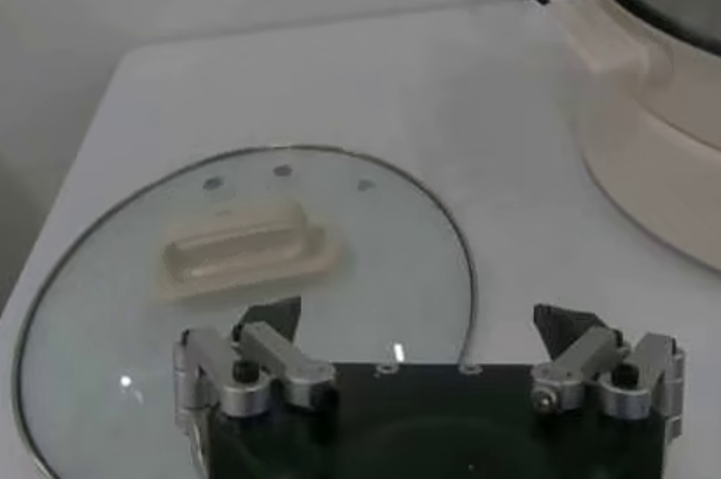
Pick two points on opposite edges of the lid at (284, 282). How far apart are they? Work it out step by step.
True size: about 27.8 cm
Edges: (18, 419), (439, 203)
Apparent size = sqrt((439 - 18)^2 + (419 - 203)^2) = 473 px
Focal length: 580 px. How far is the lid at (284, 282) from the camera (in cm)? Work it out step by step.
Depth = focal length * true size / apparent size = 580 * 27.8 / 473 = 34.1 cm
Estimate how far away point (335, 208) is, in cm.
40.8
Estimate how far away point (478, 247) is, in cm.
38.7
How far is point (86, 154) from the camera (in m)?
0.490
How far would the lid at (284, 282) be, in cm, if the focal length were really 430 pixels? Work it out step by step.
Depth = focal length * true size / apparent size = 430 * 27.8 / 473 = 25.3 cm
